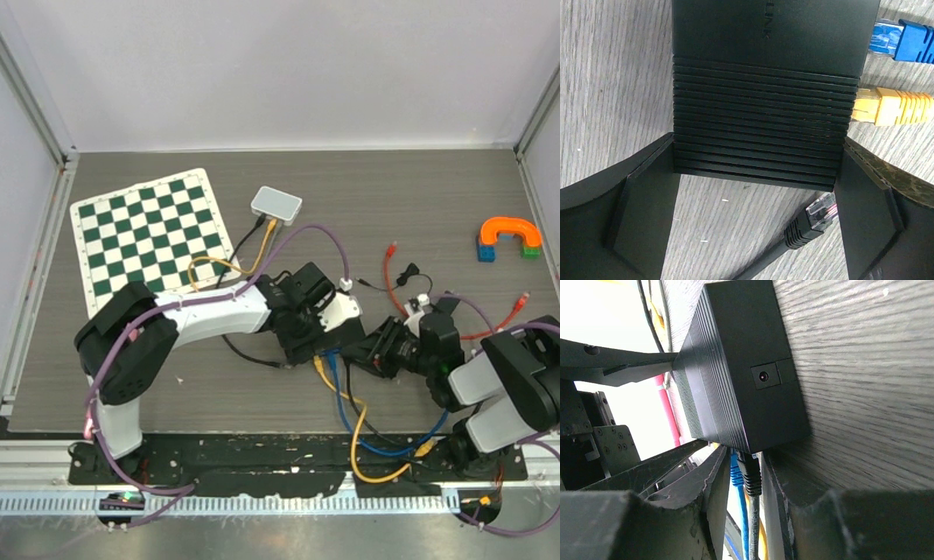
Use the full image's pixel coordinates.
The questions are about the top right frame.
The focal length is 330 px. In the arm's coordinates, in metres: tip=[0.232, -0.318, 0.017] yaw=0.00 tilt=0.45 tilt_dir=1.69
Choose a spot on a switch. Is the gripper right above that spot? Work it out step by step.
Switch: at (773, 29)
Spot straight below the gripper: (753, 139)
Gap right in the picture ≈ 0.009 m
Gap up in the picture ≈ 0.055 m
Picture right, in the arm's axes = (cos(yaw), sin(yaw)) = (cos(0.00), sin(0.00)) = (1.000, 0.000)
Picture up, in the arm's axes = (-sin(yaw), cos(yaw)) = (0.000, 1.000)
Move = gap right × picture right + gap up × picture up = 0.009 × (1.000, 0.000) + 0.055 × (0.000, 1.000) = (0.009, 0.055) m
New position = tip + move = (0.232, -0.318) + (0.009, 0.055) = (0.241, -0.263) m
Length of the move = √(0.009² + 0.055²) = 0.056 m
Lined up (within 0.02 m)? 0.056 ≥ 0.02, so no
